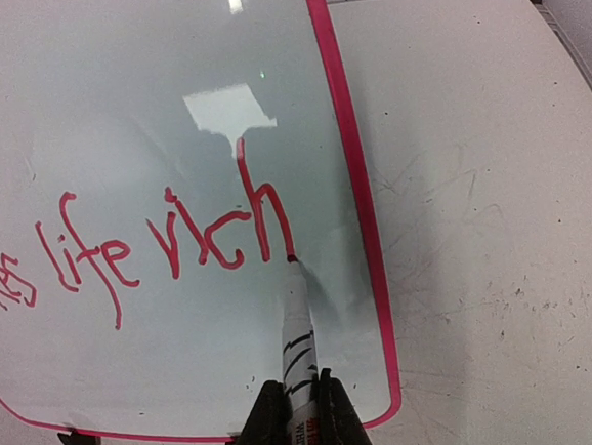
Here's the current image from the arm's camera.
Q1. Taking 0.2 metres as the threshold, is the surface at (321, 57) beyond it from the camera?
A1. No

